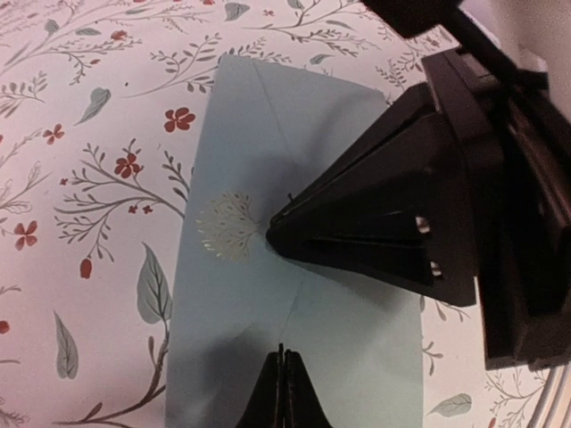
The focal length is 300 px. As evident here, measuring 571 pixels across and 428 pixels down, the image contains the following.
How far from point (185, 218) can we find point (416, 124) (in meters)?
0.10

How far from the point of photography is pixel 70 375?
85 millimetres

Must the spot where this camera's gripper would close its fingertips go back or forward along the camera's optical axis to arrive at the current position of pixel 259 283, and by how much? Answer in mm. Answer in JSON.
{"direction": "forward", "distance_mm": 26}

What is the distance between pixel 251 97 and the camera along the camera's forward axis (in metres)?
0.16

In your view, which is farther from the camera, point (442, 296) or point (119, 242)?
point (119, 242)

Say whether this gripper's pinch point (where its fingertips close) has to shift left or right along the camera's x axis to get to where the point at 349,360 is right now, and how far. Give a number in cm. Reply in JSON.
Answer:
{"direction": "right", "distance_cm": 2.7}

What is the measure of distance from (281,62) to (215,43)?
4.6 centimetres

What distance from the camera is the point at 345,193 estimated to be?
0.272 ft

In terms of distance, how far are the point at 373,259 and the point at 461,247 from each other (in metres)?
0.04

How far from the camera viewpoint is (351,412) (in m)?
0.10

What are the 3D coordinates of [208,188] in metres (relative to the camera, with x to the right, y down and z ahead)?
(-0.033, -0.009, 0.131)

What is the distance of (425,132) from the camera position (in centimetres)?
6.6

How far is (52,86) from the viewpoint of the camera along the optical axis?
0.13 m

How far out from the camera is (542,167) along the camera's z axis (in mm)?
46

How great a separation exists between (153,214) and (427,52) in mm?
281

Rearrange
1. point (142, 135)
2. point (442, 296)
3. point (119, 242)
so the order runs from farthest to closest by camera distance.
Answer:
point (142, 135), point (119, 242), point (442, 296)

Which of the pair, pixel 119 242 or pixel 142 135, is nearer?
pixel 119 242

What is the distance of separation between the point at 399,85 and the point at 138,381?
23.9cm

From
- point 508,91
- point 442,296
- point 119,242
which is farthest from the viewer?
point 119,242

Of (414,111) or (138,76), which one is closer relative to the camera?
(414,111)

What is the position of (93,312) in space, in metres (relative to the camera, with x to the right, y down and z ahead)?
(-0.074, 0.040, 0.098)

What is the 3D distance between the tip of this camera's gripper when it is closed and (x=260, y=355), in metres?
0.02

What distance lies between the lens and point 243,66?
0.17 m

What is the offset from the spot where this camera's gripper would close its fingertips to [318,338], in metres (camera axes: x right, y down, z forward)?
(0.014, 0.000, 0.022)

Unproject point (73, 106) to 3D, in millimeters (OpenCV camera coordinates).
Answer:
(-113, -56, 132)

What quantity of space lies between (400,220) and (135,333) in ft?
0.36

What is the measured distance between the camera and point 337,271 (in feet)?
0.42
